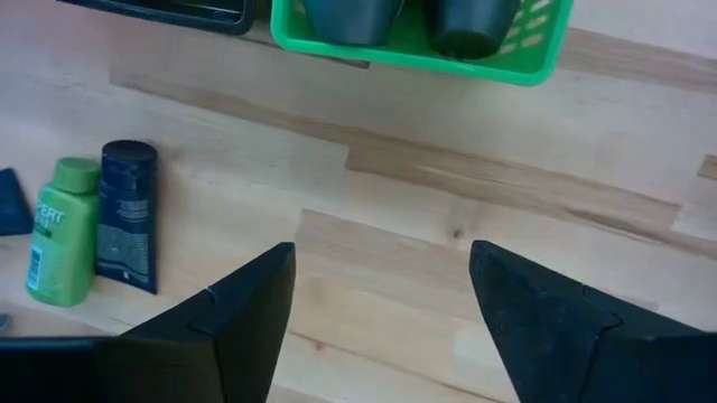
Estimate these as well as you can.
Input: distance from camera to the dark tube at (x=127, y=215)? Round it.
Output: around 9 inches
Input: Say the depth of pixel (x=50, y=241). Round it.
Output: around 9 inches
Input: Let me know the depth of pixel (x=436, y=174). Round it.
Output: around 8 inches
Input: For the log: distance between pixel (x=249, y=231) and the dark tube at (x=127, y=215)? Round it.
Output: around 3 inches
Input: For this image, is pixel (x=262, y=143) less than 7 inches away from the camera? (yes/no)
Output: no
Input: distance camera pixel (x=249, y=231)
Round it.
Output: around 9 inches
